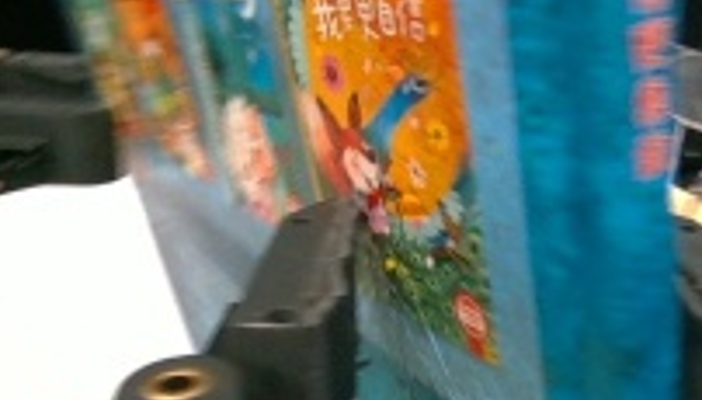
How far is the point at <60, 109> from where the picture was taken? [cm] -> Around 21.4 centimeters.
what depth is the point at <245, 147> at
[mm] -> Roughly 158 millimeters from the viewpoint.
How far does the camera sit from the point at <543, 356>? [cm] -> That's 8.0 centimeters.
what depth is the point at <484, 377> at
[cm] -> 9.2 centimeters, roughly.
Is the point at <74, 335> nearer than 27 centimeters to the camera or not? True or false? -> False.
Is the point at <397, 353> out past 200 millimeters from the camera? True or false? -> False.
